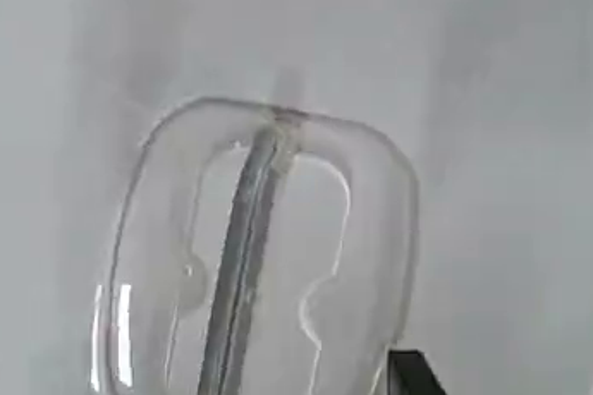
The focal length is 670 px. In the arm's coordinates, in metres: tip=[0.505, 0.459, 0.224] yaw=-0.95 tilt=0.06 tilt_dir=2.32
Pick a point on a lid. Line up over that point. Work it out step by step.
Lid: pixel (222, 38)
Going straight down, the gripper lands at: (220, 267)
Offset right in the picture ≈ 0.001 m
Offset up in the picture ≈ 0.074 m
Picture right, in the arm's axes = (cos(yaw), sin(yaw)) = (cos(-0.95), sin(-0.95)) = (0.582, -0.813)
Picture up, in the arm's axes = (-sin(yaw), cos(yaw)) = (0.813, 0.582)
Move = offset right × picture right + offset up × picture up = 0.001 × (0.582, -0.813) + 0.074 × (0.813, 0.582) = (0.061, 0.042) m
New position = tip + move = (0.505, 0.459) + (0.061, 0.042) = (0.566, 0.501) m
Distance to move = √(0.061² + 0.042²) = 0.074 m
Lined up to begin with (within 0.02 m)? 0.074 ≥ 0.02, so no
